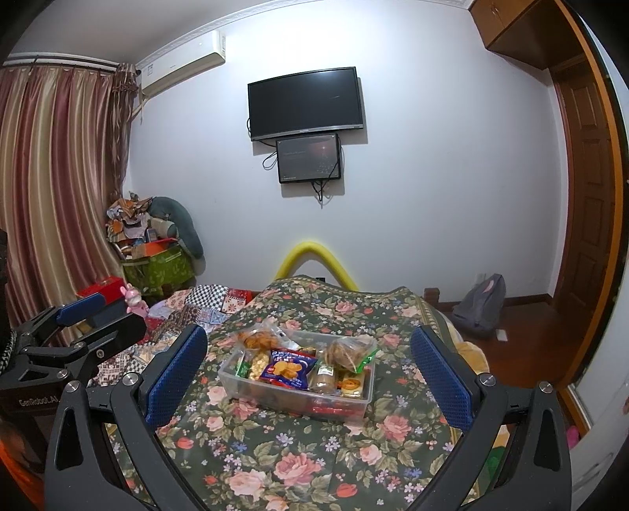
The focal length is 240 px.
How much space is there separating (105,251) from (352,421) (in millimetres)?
1948

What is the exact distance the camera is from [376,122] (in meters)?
1.278

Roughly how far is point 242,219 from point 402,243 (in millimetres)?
1104

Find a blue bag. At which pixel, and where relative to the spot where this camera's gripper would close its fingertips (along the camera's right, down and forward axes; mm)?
(289, 367), offset (-30, 130, 224)

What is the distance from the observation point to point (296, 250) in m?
1.621

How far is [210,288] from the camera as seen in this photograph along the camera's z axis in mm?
1132

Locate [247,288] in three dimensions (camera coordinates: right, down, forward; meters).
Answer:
(-0.465, 0.210, 1.829)

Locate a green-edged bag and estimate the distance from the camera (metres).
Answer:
(349, 352), 0.371 metres

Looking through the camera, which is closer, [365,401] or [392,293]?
[365,401]

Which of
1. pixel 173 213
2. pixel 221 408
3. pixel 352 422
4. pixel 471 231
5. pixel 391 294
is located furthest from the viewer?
pixel 173 213

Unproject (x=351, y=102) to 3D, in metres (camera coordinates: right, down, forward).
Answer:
(0.262, -0.945, 1.214)

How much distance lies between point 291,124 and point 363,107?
0.461 meters

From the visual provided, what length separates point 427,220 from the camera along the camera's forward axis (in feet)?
4.627

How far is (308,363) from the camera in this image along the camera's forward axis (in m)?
0.383

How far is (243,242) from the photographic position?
5.620ft

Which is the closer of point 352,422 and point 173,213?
point 352,422

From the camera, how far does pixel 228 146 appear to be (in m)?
1.512

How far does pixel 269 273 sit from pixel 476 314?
1.423 meters

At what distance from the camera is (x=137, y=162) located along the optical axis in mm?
1698
